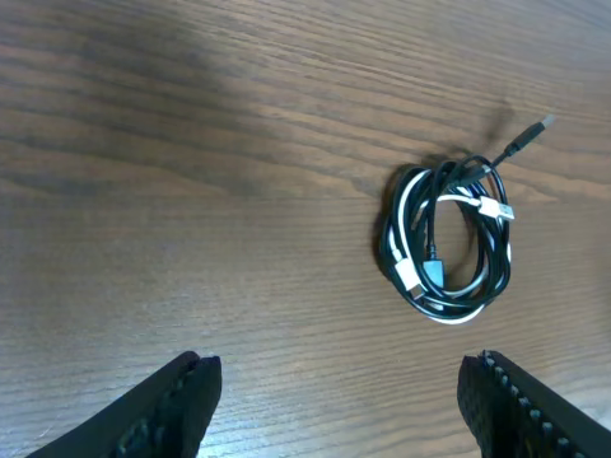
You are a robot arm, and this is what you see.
(1) Distance from pixel (508, 191) to pixel (143, 286)?
(a) 10.7 inches (b) 5.2 inches
Solution: (a) 10.7 inches
(2) what depth is pixel (317, 332) at
(a) 9.5 inches (b) 6.2 inches
Solution: (a) 9.5 inches
(3) Report the point-to-point distance between pixel (317, 332) and the black plug at (531, 131).
(a) 17.1 inches (b) 8.3 inches
Solution: (b) 8.3 inches
(4) Please verify whether the lens is less than 6.5 inches from the black plug at (531, 131).
(a) Yes (b) No
Solution: (b) No
(5) Pixel (476, 388) or pixel (143, 286): which one is nearer the camera?
(a) pixel (476, 388) (b) pixel (143, 286)
Solution: (a) pixel (476, 388)
